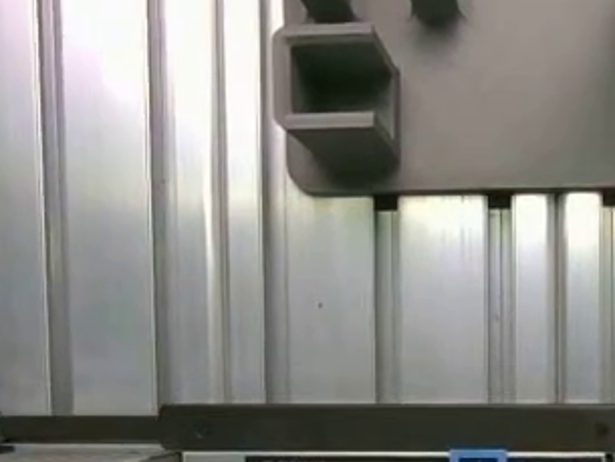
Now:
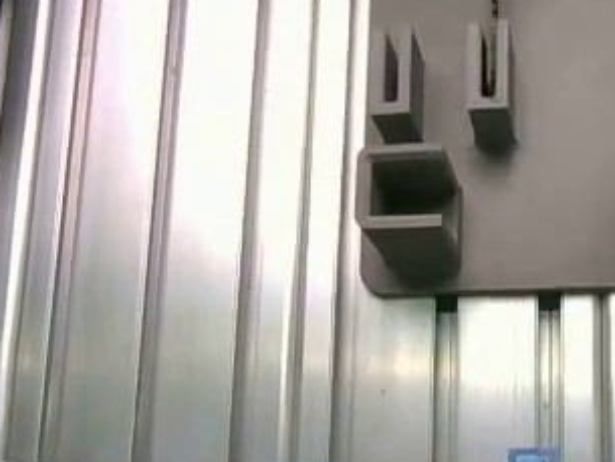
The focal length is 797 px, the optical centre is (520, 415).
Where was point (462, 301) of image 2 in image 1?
[403, 200]
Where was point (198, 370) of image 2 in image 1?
[114, 280]
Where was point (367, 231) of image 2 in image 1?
[290, 130]
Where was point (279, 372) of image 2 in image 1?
[204, 282]
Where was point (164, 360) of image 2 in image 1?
[74, 268]
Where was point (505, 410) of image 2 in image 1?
[452, 325]
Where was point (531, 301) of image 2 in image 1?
[479, 199]
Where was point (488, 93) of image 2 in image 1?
out of view
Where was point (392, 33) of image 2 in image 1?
out of view
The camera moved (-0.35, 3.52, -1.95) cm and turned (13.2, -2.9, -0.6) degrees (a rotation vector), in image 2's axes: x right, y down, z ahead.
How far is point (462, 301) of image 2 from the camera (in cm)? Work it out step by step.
In image 1: (403, 200)
Lens distortion: small
Corrected for the turn = (403, 200) rotated by (-13.2, 2.9, 0.6) degrees = (449, 388)
Disparity in y = 388 - 301 = 87 px
Pixels from centre = 388 - 415 = -27 px
Depth = (focal length * move down - pixels from centre * move ahead) / disparity = (797 * 3.52 - (-27) * (-1.95)) / 87 = (2805.44 - 52.65) / 87 = 2752.79 / 87 = 31.6 cm
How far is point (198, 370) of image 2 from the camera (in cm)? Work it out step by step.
In image 1: (114, 280)
Lens distortion: small
Corrected for the turn = (114, 280) rotated by (-13.2, 2.9, 0.6) degrees = (169, 462)
Disparity in y = 462 - 370 = 92 px
Pixels from centre = 462 - 415 = 47 px
Depth = (focal length * move down - pixels from centre * move ahead) / disparity = (797 * 3.52 - 47 * (-1.95)) / 92 = (2805.44 - (-91.65)) / 92 = 2897.09 / 92 = 31.5 cm
